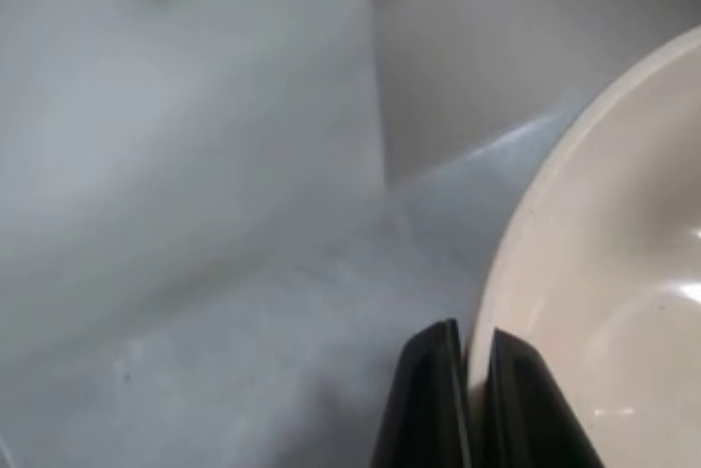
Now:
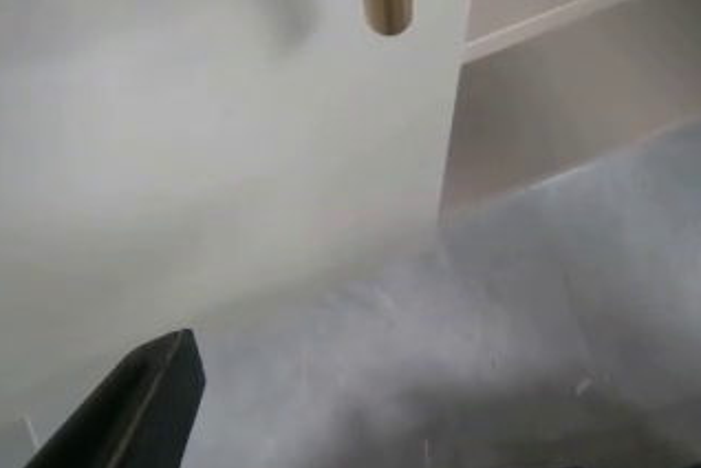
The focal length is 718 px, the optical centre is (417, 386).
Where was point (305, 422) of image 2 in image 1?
[273, 402]
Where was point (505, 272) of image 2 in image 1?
[469, 237]
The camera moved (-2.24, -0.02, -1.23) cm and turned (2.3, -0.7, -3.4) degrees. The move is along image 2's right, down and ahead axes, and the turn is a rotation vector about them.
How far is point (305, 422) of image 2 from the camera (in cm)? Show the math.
Match in image 1: (273, 402)
Lens distortion: small
Without the rotation = (273, 402) rotated by (-2.3, 0.7, 3.4) degrees = (280, 422)
Parallax in x = 280 - 305 = -25 px
Pixels from centre = 280 - 417 = -137 px
Depth = (focal length * move right - pixels from centre * move ahead) / parallax = (718 * (-2.24) - (-137) * (-1.23)) / (-25) = (-1608.32 - 168.51) / (-25) = -1776.83 / (-25) = 71.1 cm
